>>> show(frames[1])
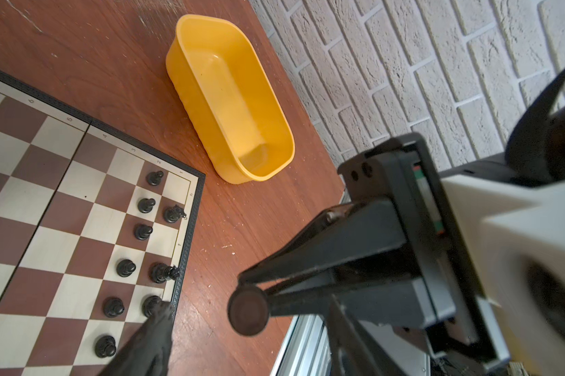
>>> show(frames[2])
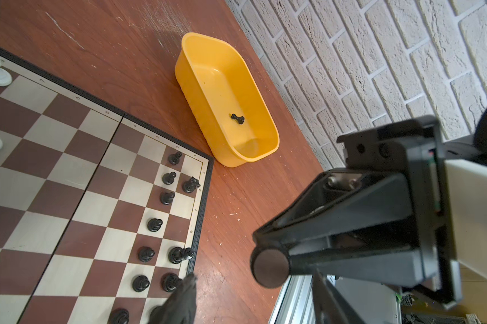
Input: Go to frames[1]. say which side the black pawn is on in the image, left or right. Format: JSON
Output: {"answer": "left"}
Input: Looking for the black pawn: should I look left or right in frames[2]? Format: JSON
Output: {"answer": "left"}
